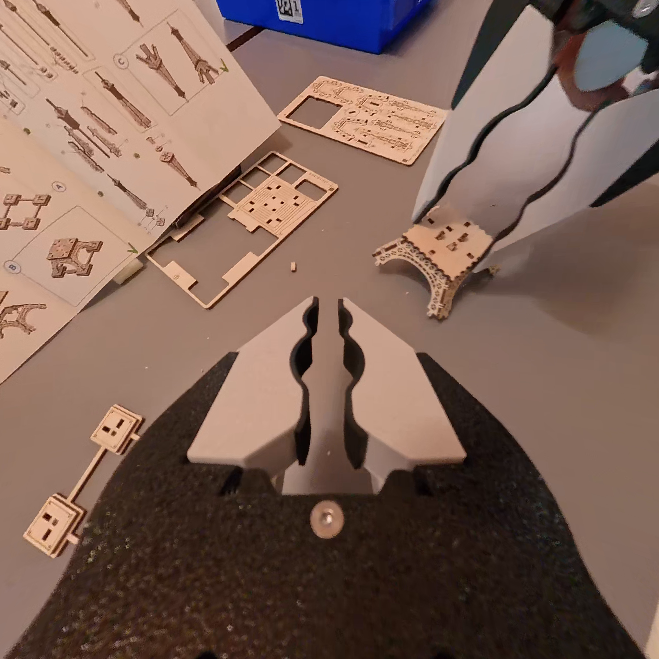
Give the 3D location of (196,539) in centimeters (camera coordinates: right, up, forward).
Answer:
(-2.3, -3.6, 4.7)

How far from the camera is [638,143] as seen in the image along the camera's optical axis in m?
0.113

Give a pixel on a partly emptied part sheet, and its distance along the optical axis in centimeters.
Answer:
(264, 204), 25.9 centimeters

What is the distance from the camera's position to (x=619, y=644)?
0.040m

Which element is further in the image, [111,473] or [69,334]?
[69,334]

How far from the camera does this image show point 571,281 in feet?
0.681

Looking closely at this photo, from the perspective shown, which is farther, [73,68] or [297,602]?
[73,68]

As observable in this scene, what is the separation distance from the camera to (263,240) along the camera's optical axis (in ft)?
0.806

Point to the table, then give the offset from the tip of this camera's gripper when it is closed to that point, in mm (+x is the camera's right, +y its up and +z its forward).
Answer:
[534,356], offset (140, -33, 35)

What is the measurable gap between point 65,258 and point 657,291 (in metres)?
0.444

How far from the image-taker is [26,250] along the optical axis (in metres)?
0.207

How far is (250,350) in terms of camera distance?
0.097 metres

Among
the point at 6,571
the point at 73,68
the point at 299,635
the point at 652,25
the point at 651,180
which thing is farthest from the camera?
the point at 651,180

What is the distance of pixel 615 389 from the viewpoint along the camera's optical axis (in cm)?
17.6

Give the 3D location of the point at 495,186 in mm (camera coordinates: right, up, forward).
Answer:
(150, 129, 249)

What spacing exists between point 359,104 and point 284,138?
9.3 cm

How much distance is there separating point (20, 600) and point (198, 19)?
425 millimetres

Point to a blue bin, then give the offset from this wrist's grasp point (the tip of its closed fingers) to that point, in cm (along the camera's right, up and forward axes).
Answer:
(331,25), offset (0.3, 36.7, 19.4)

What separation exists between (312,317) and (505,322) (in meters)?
0.156

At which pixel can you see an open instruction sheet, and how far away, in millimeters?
(89, 142), 212 millimeters

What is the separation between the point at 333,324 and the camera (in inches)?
8.23

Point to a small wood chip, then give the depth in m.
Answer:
[293, 266], 0.229 m
